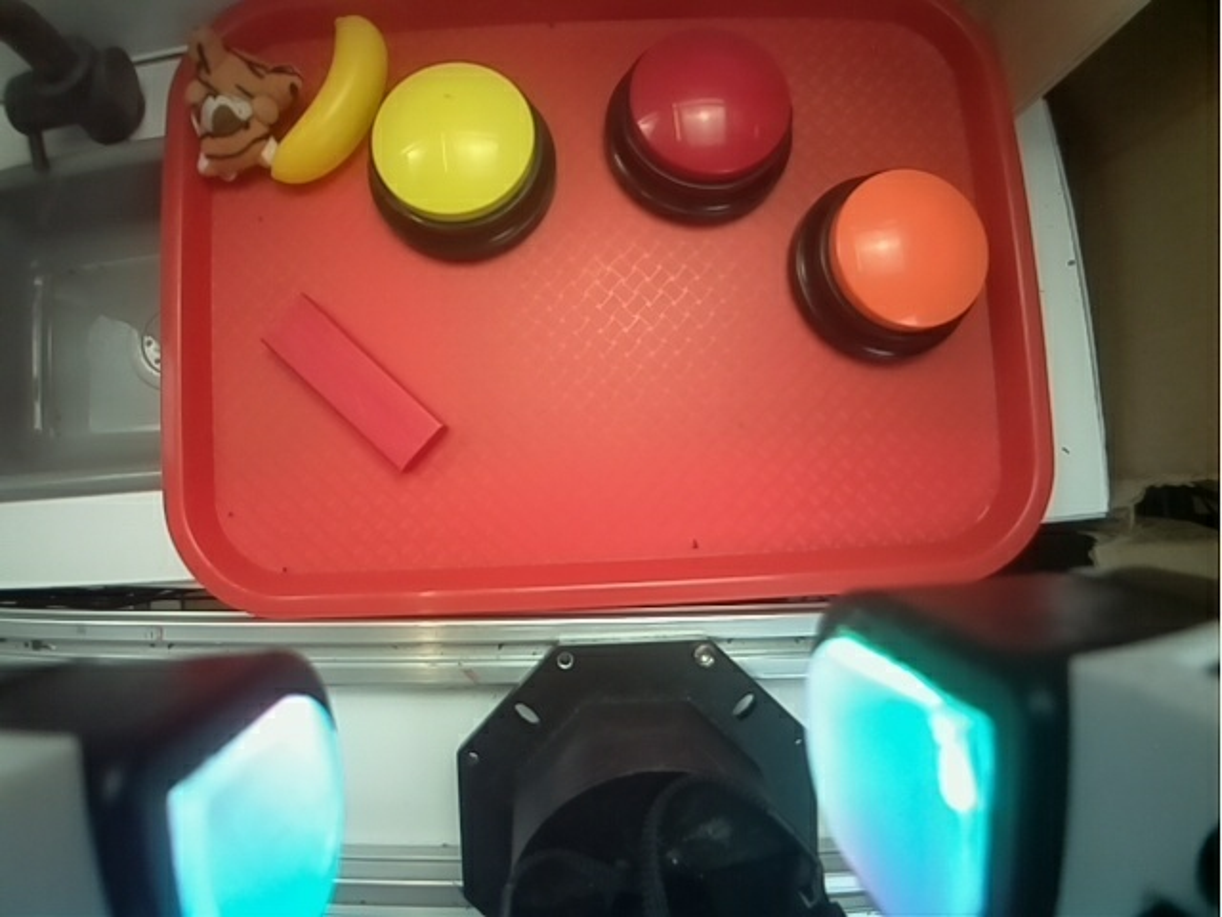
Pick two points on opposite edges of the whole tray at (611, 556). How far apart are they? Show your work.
True span ≈ 41.3 cm
Edges: (164, 310), (1038, 304)
Apparent span = sqrt((1038 - 164)^2 + (310 - 304)^2) = 874 px
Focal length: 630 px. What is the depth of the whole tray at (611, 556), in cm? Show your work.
Distance from the camera = focal length * true span / apparent span = 630 * 41.3 / 874 = 29.8 cm
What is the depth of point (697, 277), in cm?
29.4
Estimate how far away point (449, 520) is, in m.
0.289
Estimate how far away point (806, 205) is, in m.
0.298
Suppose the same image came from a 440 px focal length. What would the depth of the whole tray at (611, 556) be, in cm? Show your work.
Distance from the camera = focal length * true span / apparent span = 440 * 41.3 / 874 = 20.8 cm
